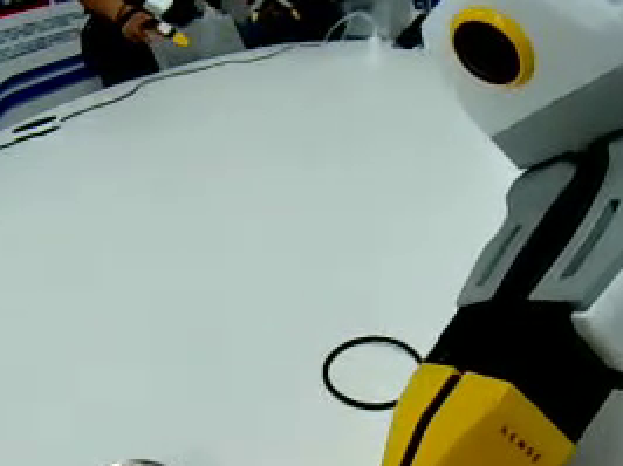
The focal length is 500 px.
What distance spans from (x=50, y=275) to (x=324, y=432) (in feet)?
0.76

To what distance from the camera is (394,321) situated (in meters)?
0.23

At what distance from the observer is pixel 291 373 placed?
0.20m

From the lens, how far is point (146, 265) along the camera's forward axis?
30.2 centimetres

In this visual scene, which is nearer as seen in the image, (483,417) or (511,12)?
(483,417)

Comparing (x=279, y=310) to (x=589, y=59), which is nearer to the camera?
(x=589, y=59)

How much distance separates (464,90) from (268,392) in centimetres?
13.8

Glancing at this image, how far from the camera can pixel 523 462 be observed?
0.09 meters

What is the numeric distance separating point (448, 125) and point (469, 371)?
48.2 cm

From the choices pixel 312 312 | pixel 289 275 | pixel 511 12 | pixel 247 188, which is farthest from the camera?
pixel 247 188

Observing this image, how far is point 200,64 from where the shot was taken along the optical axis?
4.443ft

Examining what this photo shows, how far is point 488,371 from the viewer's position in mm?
105

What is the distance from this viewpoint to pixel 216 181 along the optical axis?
42.3cm

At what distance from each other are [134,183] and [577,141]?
0.40m

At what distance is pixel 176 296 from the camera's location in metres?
0.27

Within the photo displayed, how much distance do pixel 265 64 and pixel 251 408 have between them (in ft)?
3.58

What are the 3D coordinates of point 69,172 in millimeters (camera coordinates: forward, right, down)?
(528, -279, -82)

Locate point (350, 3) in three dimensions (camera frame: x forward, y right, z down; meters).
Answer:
(2.433, 0.178, -1.230)

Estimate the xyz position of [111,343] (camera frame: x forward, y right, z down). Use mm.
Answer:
(234, -103, 52)

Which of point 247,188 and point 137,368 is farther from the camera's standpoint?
point 247,188

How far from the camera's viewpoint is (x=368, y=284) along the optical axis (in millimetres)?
262

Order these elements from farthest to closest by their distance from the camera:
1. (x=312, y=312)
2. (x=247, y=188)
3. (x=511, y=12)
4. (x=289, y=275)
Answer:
(x=247, y=188) → (x=289, y=275) → (x=312, y=312) → (x=511, y=12)

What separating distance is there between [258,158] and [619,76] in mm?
390
